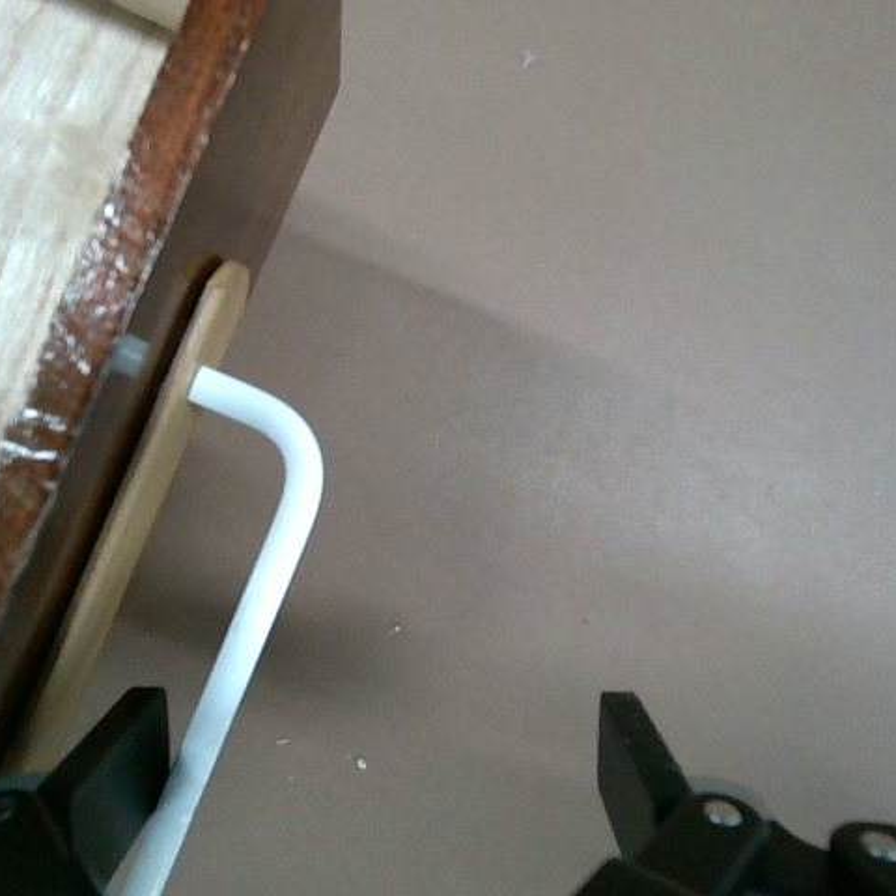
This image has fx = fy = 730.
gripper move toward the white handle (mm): 26 left, 76 up, 31 back
